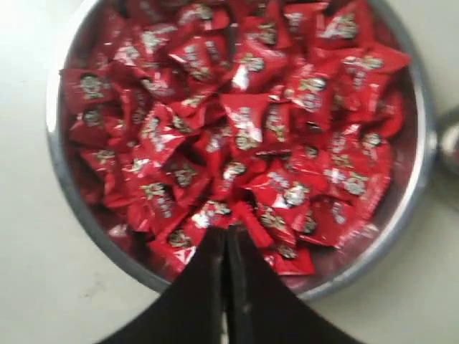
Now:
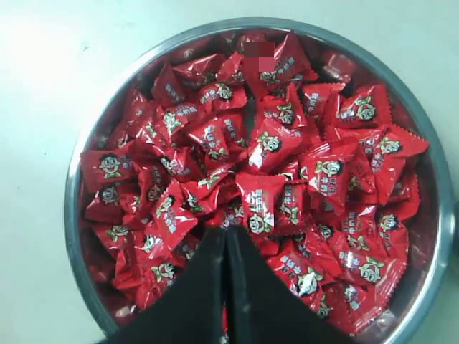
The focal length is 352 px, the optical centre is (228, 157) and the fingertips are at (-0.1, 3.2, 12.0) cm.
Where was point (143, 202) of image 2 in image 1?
[127, 125]
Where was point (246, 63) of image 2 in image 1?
out of view
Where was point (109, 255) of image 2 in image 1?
[96, 176]
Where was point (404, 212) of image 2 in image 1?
[387, 130]
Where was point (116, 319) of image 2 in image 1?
[111, 237]
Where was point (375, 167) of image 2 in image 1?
[358, 85]
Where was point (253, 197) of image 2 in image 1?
[239, 114]
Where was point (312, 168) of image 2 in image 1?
[296, 87]
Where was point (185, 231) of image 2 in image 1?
[173, 148]
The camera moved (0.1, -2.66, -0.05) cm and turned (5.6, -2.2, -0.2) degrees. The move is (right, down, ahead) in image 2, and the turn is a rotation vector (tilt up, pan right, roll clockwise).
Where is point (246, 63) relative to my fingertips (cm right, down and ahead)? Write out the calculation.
Same point in image 1: out of view, so can't triangulate
Depth by eye ≈ 24.0 cm
Right of the camera = (x − centre x) × depth ÷ focal length = (246 − 228) × 24.0 ÷ 352 = 1.2 cm
Down from the camera = (y − centre y) × depth ÷ focal length = (63 − 157) × 24.0 ÷ 352 = -6.4 cm
From the fingertips = (right, down, depth) − fingertips = (1.2, -6.4, 24.0) − (-0.1, 3.2, 12.0) = (1.3, -9.6, 12.0) cm
Is that point where the fingertips would close? no
